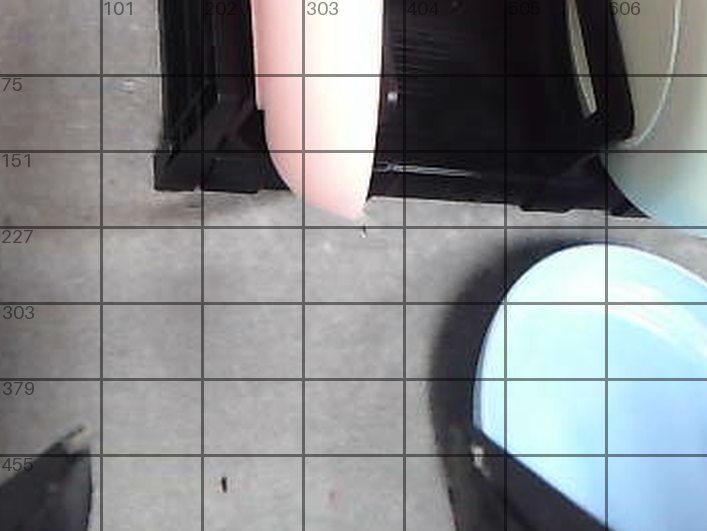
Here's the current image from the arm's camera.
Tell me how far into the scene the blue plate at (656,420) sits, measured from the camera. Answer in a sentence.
It's 422 millimetres away.
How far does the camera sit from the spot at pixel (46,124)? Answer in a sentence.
It's about 337 millimetres away.
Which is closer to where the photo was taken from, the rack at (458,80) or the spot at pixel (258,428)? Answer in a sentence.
The spot at pixel (258,428) is in front.
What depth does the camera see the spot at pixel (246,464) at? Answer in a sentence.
I'd say 334 millimetres.
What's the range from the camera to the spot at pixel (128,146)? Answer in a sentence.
I'd estimate 350 millimetres.
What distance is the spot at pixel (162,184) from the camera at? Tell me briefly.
Close to 346 millimetres.
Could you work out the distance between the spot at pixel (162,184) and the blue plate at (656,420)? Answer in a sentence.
They're about 243 millimetres apart.
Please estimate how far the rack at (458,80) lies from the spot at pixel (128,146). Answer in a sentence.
I'd say 160 millimetres.
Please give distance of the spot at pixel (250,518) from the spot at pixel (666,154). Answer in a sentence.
My estimate is 199 millimetres.
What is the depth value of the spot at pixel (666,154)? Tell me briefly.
Depth: 337 millimetres.
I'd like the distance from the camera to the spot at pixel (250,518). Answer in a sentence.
I'd say 330 millimetres.
